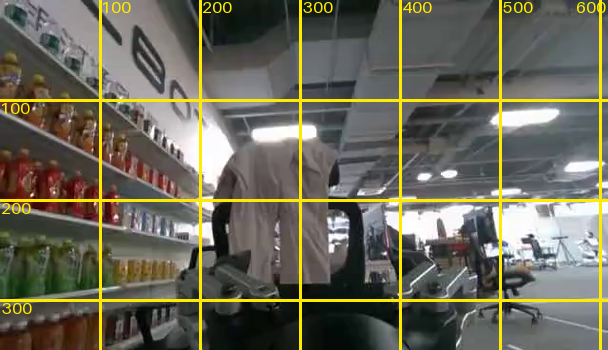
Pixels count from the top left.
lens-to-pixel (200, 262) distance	44in
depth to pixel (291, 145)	23in
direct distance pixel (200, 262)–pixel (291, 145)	29in
